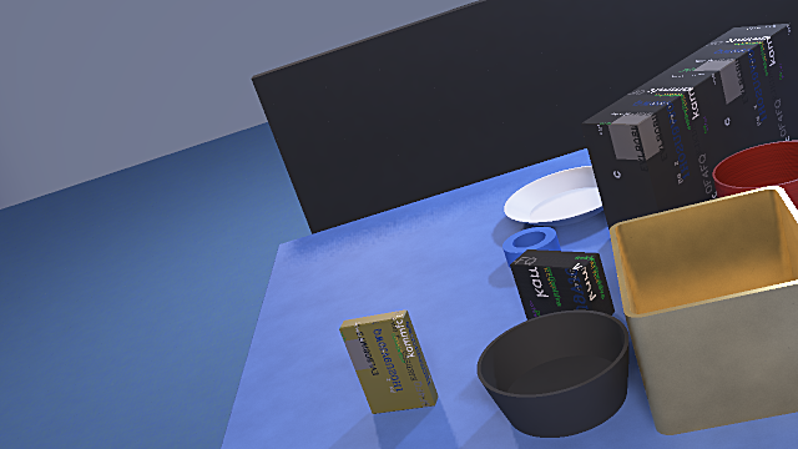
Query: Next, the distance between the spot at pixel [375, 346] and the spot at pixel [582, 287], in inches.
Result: 6.5
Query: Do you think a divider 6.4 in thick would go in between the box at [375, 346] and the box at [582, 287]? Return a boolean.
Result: false
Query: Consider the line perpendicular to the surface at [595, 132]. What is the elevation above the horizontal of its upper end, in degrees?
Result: 0
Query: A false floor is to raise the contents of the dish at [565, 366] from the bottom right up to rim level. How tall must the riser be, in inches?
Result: 1.3
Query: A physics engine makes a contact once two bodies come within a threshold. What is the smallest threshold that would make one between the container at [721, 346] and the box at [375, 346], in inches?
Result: 6.0
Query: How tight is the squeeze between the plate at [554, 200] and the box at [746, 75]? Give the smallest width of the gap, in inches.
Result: 0.9
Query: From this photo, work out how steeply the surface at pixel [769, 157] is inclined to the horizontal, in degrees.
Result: 90
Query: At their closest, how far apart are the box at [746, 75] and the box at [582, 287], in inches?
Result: 4.4
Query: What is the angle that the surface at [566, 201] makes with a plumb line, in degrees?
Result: 90
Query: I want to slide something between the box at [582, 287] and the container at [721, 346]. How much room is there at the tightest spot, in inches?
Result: 1.2
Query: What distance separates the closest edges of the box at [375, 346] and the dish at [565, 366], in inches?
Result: 1.9
